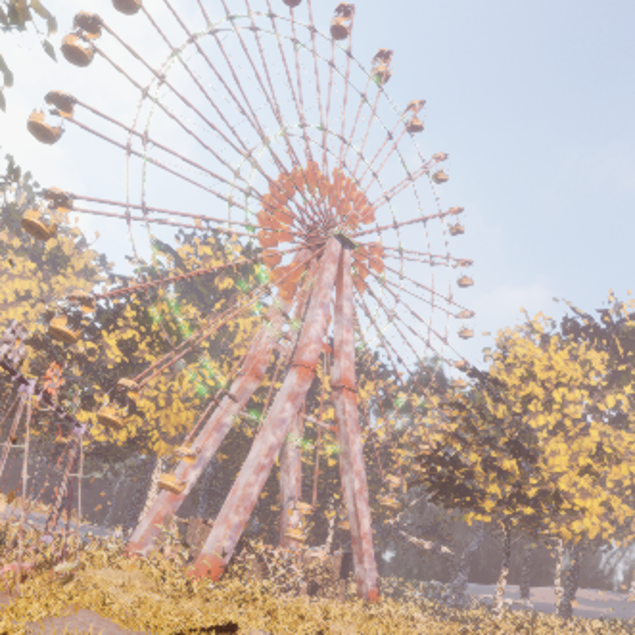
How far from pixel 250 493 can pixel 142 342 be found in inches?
653

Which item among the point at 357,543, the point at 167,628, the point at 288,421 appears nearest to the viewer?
the point at 167,628

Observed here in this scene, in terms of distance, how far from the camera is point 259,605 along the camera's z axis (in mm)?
22504

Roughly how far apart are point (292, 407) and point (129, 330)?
1470cm

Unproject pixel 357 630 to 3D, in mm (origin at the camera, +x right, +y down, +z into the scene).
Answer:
(1464, 11347, 20755)

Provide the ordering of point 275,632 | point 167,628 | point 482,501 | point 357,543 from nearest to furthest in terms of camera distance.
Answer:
point 167,628, point 275,632, point 482,501, point 357,543

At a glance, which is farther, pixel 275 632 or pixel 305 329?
pixel 305 329

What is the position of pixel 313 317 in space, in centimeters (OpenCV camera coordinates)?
(-19, 27, 4417)

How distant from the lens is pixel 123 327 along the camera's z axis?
47196 millimetres

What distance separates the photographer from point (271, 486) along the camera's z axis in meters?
70.7

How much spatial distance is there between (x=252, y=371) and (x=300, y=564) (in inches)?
576

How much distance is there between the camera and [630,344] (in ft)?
174

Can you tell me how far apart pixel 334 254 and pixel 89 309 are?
19.0 m

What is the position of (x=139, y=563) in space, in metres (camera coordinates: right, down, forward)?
(-8.21, 11.41, 27.34)

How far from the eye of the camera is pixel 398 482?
2025 inches

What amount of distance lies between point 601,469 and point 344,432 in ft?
57.7

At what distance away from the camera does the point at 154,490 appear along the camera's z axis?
75966 mm

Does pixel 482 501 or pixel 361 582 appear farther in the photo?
pixel 361 582

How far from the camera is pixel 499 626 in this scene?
34.9 metres

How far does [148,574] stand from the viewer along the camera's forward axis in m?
26.8

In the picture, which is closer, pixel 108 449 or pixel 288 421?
pixel 288 421

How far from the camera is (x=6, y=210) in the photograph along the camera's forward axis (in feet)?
250

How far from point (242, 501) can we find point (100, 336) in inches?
719
